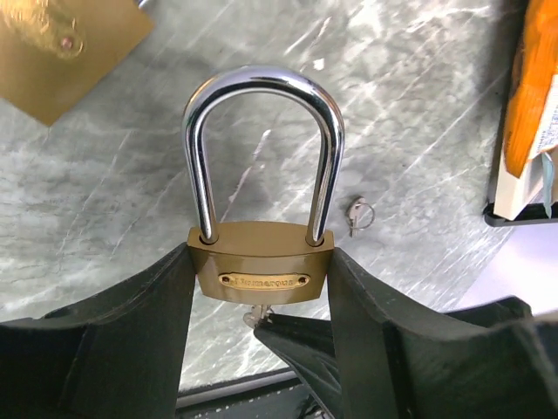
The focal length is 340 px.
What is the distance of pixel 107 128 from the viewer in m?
0.137

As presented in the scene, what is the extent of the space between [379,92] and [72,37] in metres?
0.170

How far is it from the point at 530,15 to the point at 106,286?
29.9cm

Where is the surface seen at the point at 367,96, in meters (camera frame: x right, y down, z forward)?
(0.055, -0.071, 0.209)

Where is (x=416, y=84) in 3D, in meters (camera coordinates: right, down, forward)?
(0.094, -0.086, 0.229)

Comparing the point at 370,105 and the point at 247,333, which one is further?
the point at 247,333

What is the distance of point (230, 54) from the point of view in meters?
0.149

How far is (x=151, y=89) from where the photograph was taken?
0.138 m

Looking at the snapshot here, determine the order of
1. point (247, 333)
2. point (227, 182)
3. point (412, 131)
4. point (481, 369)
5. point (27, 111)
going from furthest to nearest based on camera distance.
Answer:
point (247, 333) > point (412, 131) > point (227, 182) > point (27, 111) > point (481, 369)

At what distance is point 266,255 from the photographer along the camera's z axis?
0.128m

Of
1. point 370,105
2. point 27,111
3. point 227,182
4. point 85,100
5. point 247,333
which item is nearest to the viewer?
point 27,111

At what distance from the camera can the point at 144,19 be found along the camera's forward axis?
111 millimetres

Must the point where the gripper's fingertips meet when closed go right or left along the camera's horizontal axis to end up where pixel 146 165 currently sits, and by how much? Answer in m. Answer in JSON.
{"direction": "left", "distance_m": 0.054}

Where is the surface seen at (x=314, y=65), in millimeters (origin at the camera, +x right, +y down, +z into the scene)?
(19, -76, 176)

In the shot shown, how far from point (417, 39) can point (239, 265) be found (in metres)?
0.179

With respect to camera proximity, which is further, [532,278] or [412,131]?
[532,278]

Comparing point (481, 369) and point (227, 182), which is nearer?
point (481, 369)

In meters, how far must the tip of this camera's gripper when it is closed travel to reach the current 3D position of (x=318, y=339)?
0.059

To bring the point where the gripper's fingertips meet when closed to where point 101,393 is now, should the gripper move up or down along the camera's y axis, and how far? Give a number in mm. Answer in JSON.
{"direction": "down", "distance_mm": 18}

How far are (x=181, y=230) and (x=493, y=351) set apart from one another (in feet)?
0.542

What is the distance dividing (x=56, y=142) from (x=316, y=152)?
0.446 ft

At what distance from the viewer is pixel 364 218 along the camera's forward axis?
28.4 cm

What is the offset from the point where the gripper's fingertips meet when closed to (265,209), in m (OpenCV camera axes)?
(-0.002, -0.019, 0.064)

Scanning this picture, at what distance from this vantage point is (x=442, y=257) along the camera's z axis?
0.449 m

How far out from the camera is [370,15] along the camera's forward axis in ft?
0.586

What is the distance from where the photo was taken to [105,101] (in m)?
0.131
